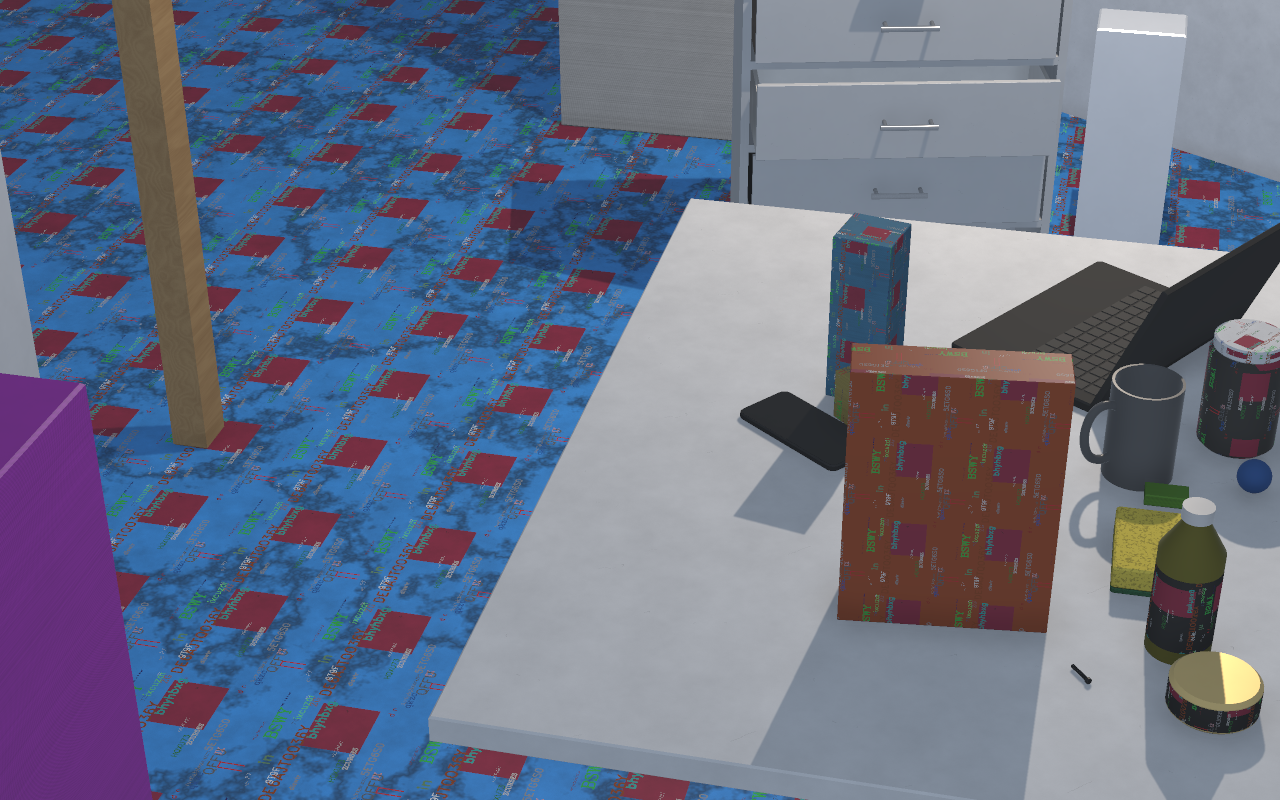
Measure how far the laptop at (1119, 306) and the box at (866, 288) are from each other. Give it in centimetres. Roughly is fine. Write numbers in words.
forty-one centimetres

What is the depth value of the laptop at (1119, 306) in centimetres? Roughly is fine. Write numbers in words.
two hundred fifty-nine centimetres

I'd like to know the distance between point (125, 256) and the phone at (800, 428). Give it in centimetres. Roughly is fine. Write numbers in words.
two hundred forty-one centimetres

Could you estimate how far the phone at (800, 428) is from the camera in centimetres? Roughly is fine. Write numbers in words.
two hundred thirty-six centimetres

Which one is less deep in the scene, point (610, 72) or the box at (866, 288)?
the box at (866, 288)

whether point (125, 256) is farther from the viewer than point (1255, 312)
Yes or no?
yes

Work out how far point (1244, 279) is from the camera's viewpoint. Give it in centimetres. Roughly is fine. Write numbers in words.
two hundred forty-four centimetres

